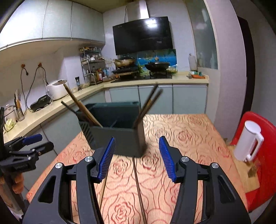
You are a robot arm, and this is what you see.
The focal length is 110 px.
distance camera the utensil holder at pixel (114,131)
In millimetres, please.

287 millimetres

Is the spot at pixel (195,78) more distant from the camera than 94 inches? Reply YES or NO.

NO

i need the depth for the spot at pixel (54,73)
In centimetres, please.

106.5 centimetres

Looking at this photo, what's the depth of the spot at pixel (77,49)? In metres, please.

1.135 metres

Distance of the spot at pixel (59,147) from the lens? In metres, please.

0.651 metres

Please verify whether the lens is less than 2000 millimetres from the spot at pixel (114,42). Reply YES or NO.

YES

